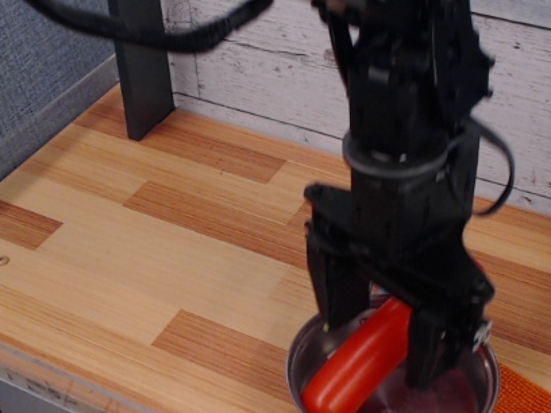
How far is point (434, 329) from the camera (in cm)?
32.5
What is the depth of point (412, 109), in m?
0.286
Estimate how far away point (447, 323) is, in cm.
32.6
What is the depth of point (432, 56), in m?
0.268
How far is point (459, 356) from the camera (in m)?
0.360
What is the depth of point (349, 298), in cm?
39.0
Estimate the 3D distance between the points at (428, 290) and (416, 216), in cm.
3.6
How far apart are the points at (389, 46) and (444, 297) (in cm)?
9.9
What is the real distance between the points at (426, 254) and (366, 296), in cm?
7.3
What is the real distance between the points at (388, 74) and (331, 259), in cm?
10.5
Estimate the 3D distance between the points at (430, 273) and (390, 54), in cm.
8.5
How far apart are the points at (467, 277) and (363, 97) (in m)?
0.080
